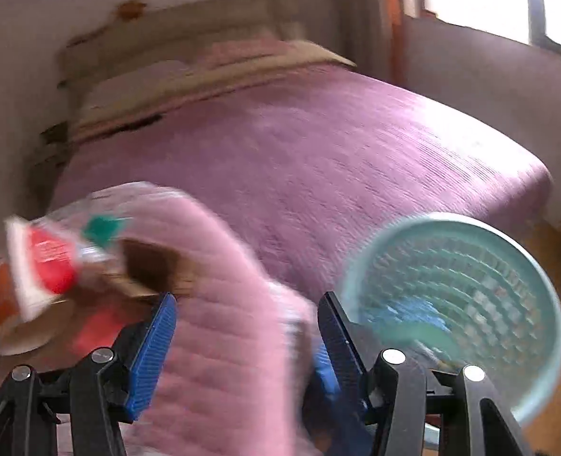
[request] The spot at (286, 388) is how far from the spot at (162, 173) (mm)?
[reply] approx. 797 millimeters
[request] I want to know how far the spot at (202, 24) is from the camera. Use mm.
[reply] approx. 1671 millimeters
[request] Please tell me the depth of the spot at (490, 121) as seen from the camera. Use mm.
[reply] approx. 1348 millimeters
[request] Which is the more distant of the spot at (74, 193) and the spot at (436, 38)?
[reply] the spot at (436, 38)
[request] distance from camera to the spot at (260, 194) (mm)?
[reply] approx. 699 millimeters
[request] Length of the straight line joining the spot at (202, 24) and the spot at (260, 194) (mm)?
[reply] approx. 1743 millimeters
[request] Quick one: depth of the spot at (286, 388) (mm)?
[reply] approx. 203 millimeters
